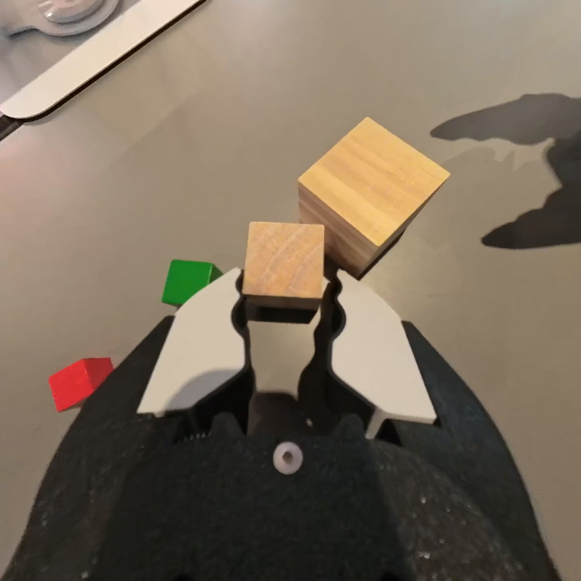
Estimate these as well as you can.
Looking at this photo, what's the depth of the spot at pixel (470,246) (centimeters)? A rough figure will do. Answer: 16 cm
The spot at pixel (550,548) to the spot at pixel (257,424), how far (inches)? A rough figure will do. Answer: 6 in
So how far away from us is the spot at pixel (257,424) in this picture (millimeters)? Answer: 139 mm
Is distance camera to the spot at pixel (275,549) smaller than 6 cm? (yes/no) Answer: yes
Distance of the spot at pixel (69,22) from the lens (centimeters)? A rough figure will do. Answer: 22 cm
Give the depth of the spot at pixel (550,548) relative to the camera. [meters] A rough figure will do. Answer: 0.12 m
